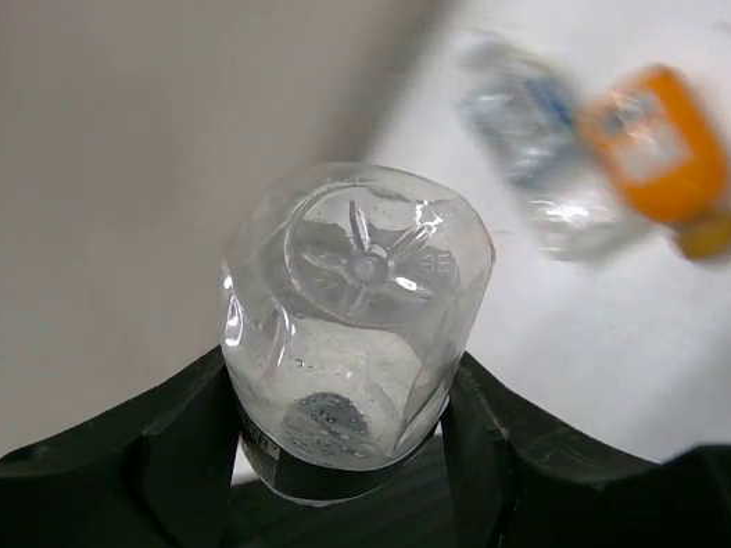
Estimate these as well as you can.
**Depth estimate for the spot at pixel column 343, row 337, please. No need to be exact. Tell me briefly.**
Maybe 0.11 metres.

**Pick the nearer of the spot at pixel column 138, row 482 and the orange bottle seen at column 656, row 151. Tell me briefly.**
Closer: the spot at pixel column 138, row 482

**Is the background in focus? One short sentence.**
No, the background is blurry.

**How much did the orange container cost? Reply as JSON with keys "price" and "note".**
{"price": null, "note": "can't tell the price from a photo"}

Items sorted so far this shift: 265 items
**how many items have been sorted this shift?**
265 items

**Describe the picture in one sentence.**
A black gripper holds a clear, dented plastic bottle with its base toward the camera, while an orange bottle and another clear plastic item lie blurred on a white surface behind it.

